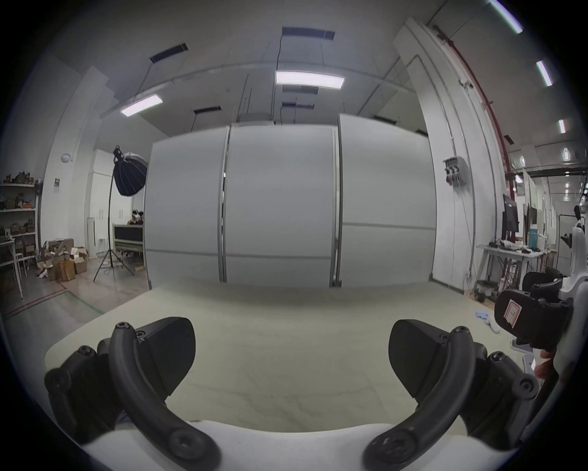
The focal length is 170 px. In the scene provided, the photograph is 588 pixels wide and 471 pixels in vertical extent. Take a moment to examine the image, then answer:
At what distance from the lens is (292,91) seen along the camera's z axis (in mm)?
4746

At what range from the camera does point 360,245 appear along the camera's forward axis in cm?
148.9

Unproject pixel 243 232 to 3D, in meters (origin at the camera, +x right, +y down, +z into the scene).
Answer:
(-0.435, -0.029, 1.467)

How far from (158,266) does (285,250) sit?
53.92 inches

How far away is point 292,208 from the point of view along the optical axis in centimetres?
146.4

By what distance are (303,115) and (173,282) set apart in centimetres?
773.6

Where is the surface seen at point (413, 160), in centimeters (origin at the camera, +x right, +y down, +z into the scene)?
(128.4, -80.9, 146.6)

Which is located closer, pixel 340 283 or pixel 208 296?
pixel 208 296

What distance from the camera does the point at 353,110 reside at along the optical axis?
220.41 inches

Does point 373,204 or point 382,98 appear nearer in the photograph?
point 373,204

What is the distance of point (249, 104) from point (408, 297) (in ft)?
24.44

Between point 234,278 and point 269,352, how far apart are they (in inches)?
43.63

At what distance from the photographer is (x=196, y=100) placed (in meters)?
4.49

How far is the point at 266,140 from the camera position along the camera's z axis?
1.42 metres

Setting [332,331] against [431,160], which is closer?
[332,331]

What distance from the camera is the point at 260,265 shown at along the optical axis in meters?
1.49

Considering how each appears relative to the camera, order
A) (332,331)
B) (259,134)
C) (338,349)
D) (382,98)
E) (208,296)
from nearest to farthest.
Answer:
(338,349), (332,331), (208,296), (259,134), (382,98)

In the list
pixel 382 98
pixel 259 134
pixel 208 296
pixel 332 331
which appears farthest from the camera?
pixel 382 98

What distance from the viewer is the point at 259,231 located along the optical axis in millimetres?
1470

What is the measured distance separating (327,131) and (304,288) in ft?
4.53

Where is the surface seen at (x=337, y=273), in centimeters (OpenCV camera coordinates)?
(39.0, 32.9, 150.6)

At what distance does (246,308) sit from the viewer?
2.571 ft

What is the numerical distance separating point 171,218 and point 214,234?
51.7 cm
